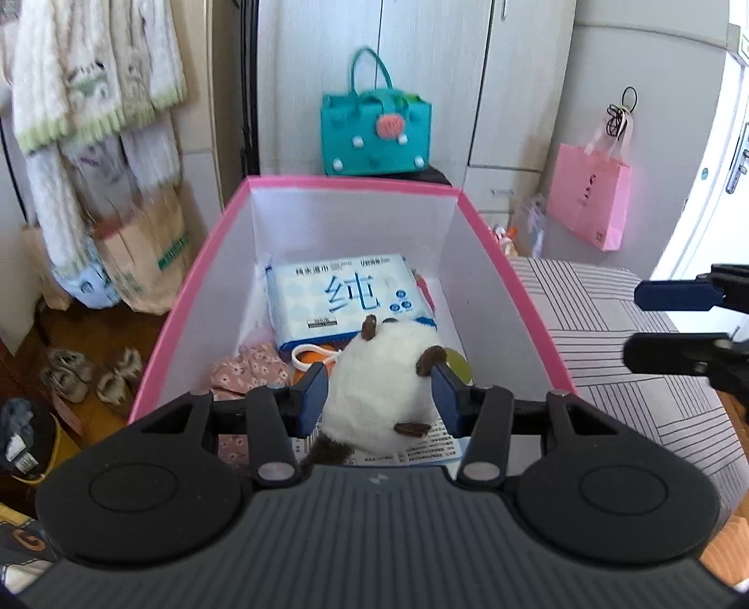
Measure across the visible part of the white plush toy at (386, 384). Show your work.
True size: about 7.7 cm
Endpoints: (367, 452), (405, 320)
Size in pixels = sqrt((405 - 367)^2 + (452 - 320)^2) = 137 px
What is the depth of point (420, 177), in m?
0.95
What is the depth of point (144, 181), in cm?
91.1
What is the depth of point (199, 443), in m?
0.07
